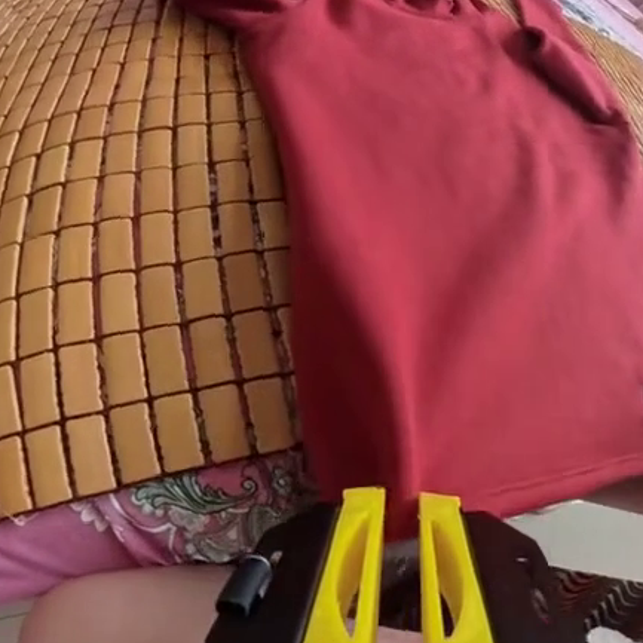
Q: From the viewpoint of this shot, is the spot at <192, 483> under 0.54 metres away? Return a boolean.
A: true
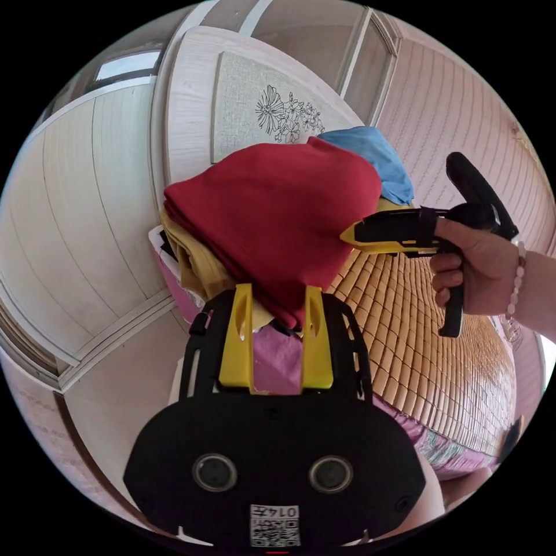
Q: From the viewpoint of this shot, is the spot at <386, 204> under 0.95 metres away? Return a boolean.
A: true
